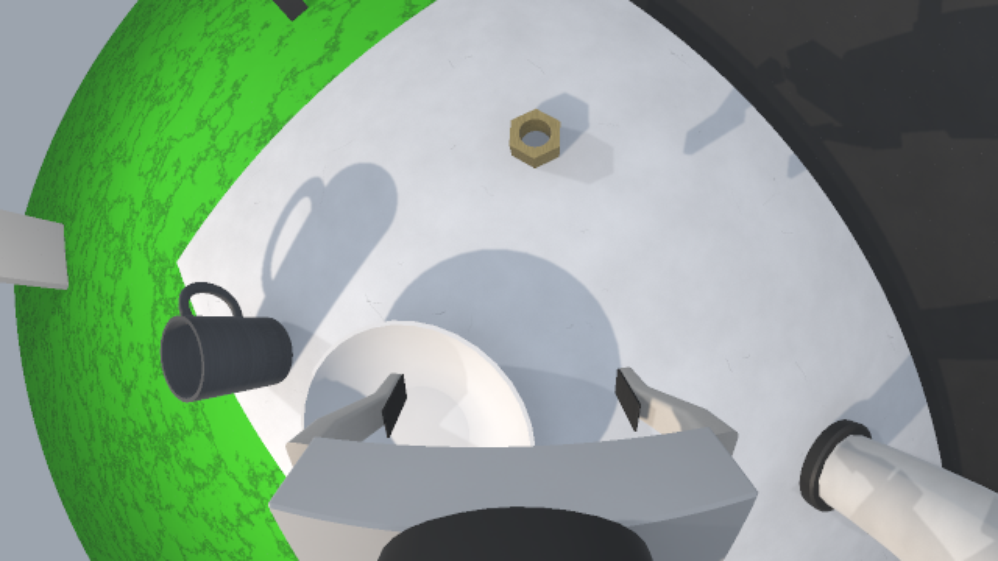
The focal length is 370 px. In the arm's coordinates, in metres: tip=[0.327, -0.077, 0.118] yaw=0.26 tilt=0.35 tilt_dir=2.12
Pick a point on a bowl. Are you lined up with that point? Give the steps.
Bowl: pixel (435, 387)
Where the gripper would land: (527, 354)
Error right in the image ≈ -0.071 m
Error up in the image ≈ -0.025 m
Image right, in the arm's axes = (cos(yaw), sin(yaw)) = (cos(0.26), sin(0.26)) = (0.966, 0.257)
Image up, in the arm's axes = (-sin(yaw), cos(yaw)) = (-0.257, 0.966)
Move = error right × image right + error up × image up = -0.071 × (0.966, 0.257) + (-0.025) × (-0.257, 0.966) = (-0.062, -0.042) m
New position = tip + move = (0.327, -0.077) + (-0.062, -0.042) = (0.265, -0.119) m
Distance to move = √((-0.062)² + (-0.042)²) = 0.075 m
Lined up (within 0.02 m)? 0.075 ≥ 0.02, so no
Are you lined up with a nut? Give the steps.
Nut: pixel (527, 127)
Where the gripper would land: (527, 354)
Error right in the image ≈ 0.009 m
Error up in the image ≈ 0.179 m
Image right, in the arm's axes = (cos(yaw), sin(yaw)) = (cos(0.26), sin(0.26)) = (0.966, 0.257)
Image up, in the arm's axes = (-sin(yaw), cos(yaw)) = (-0.257, 0.966)
Move = error right × image right + error up × image up = 0.009 × (0.966, 0.257) + 0.179 × (-0.257, 0.966) = (-0.037, 0.175) m
New position = tip + move = (0.327, -0.077) + (-0.037, 0.175) = (0.290, 0.098) m
Distance to move = √((-0.037)² + 0.175²) = 0.179 m
Lined up (within 0.02 m)? 0.179 ≥ 0.02, so no
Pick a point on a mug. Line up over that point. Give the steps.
Mug: pixel (222, 348)
Where the gripper would land: (527, 354)
Error right in the image ≈ -0.212 m
Error up in the image ≈ 0.007 m
Image right, in the arm's axes = (cos(yaw), sin(yaw)) = (cos(0.26), sin(0.26)) = (0.966, 0.257)
Image up, in the arm's axes = (-sin(yaw), cos(yaw)) = (-0.257, 0.966)
Move = error right × image right + error up × image up = -0.212 × (0.966, 0.257) + 0.007 × (-0.257, 0.966) = (-0.207, -0.048) m
New position = tip + move = (0.327, -0.077) + (-0.207, -0.048) = (0.120, -0.125) m
Distance to move = √((-0.207)² + (-0.048)²) = 0.212 m
Lined up to begin with (within 0.02 m)? 0.212 ≥ 0.02, so no
